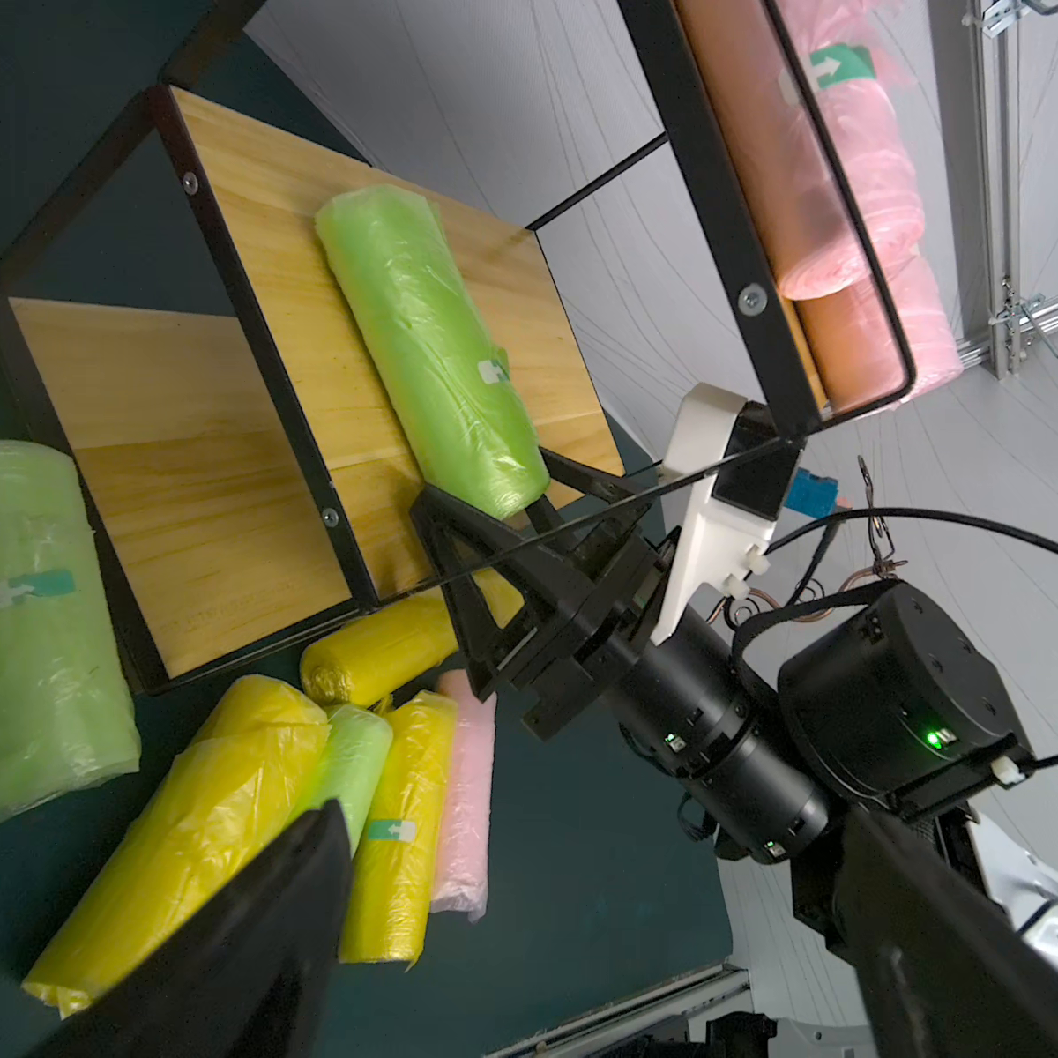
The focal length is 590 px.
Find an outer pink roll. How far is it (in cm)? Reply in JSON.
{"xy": [463, 846], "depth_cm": 38.8}
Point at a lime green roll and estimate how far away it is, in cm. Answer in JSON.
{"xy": [440, 361], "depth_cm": 26.2}
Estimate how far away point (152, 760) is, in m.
0.295
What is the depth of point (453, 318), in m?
0.269
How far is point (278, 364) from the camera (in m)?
0.224
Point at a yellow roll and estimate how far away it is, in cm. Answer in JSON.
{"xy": [405, 821], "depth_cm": 35.8}
